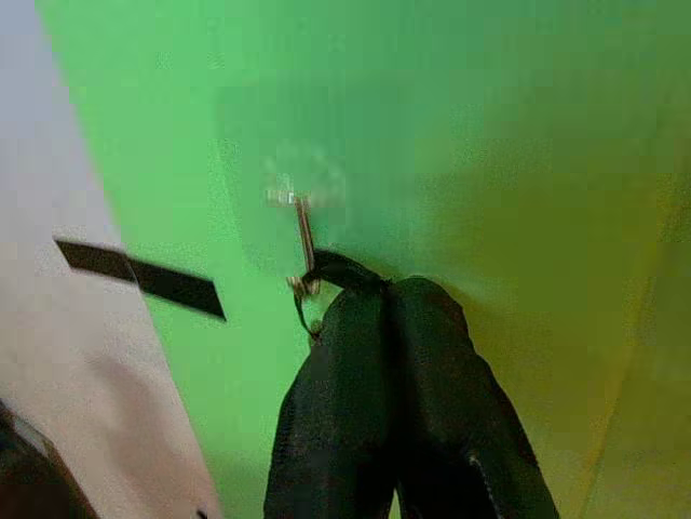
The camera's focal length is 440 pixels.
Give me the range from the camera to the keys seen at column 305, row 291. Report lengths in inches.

approx. 5 in

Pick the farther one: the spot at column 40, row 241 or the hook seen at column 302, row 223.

the spot at column 40, row 241

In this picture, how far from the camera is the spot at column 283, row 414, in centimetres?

approx. 7 cm

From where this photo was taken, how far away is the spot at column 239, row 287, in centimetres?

approx. 14 cm

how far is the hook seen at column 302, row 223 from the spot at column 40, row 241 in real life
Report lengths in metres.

approx. 0.18 m

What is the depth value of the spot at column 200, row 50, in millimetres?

approx. 101 mm

